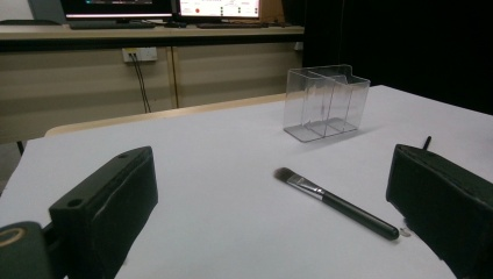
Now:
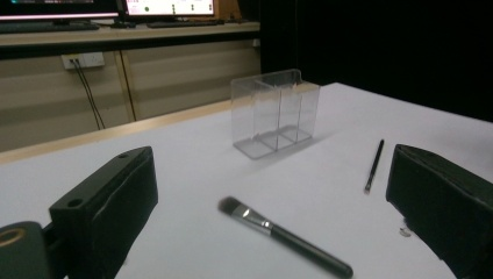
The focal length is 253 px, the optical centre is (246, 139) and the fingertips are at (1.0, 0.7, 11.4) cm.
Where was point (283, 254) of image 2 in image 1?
[334, 215]
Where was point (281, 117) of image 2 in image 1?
[331, 110]
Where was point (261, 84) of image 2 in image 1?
[315, 74]
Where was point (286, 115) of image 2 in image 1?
[335, 108]
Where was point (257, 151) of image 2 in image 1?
[307, 136]
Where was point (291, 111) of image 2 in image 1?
[341, 102]
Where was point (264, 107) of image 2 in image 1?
[316, 97]
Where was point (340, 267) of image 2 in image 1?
[387, 229]
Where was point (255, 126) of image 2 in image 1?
[305, 115]
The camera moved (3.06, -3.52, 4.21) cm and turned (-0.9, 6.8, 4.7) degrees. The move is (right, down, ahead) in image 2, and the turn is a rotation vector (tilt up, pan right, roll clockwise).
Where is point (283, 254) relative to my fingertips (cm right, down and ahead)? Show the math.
In image 1: (334, 215)
Lens distortion: small
With the camera's turn undone = (334, 215) rotated by (0.9, -6.8, -4.7) degrees = (307, 202)
Shift in y = 202 − 254 = -52 px
Pixels from centre = 202 − 139 = 63 px
Depth = (focal length × move down − pixels from centre × move ahead) ÷ shift = (253 × (-3.52) − 63 × 4.21) ÷ (-52) = (-890.56 − 265.23) ÷ (-52) = -1155.79 ÷ (-52) = 22.2 cm
Right of the camera = (x − centre x) × depth ÷ focal length = (283 − 246) × 22.2 ÷ 253 = 3.2 cm
Down from the camera = (y − centre y) × depth ÷ focal length = (254 − 139) × 22.2 ÷ 253 = 10.1 cm
From the fingertips = (right, down, depth) − fingertips = (3.2, 10.1, 22.2) − (1.0, 0.7, 11.4) = (2.2, 9.4, 10.8) cm
If I closed now, would that point be between the fingertips? no
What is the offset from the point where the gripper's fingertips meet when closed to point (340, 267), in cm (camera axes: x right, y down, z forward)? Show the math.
In image 1: (387, 229)
Lens distortion: small
With the camera's turn undone = (387, 229) rotated by (0.9, -6.8, -4.7) degrees = (356, 210)
Shift in y = 210 − 267 = -57 px
Pixels from centre = 210 − 139 = 71 px
Depth = (focal length × move down − pixels from centre × move ahead) ÷ shift = (253 × (-3.52) − 71 × 4.21) ÷ (-57) = (-890.56 − 298.91) ÷ (-57) = -1189.47 ÷ (-57) = 20.9 cm
Right of the camera = (x − centre x) × depth ÷ focal length = (340 − 246) × 20.9 ÷ 253 = 7.8 cm
Down from the camera = (y − centre y) × depth ÷ focal length = (267 − 139) × 20.9 ÷ 253 = 10.6 cm
From the fingertips = (right, down, depth) − fingertips = (7.8, 10.6, 20.9) − (1.0, 0.7, 11.4) = (6.8, 9.9, 9.5) cm
If I closed now, would that point be between the fingertips? no
